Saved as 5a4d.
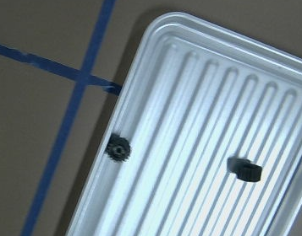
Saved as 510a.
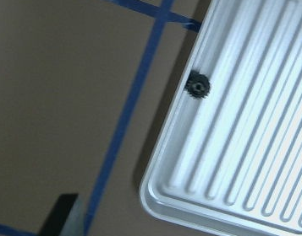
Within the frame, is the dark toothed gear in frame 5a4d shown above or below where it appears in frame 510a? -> below
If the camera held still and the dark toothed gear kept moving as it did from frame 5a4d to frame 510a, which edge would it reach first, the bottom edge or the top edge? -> the top edge
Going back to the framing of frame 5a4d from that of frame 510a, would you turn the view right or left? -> right
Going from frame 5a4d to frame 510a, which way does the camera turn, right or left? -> left
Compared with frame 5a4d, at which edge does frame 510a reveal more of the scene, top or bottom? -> bottom
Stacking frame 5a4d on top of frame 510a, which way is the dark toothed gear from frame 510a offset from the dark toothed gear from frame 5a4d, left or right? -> right
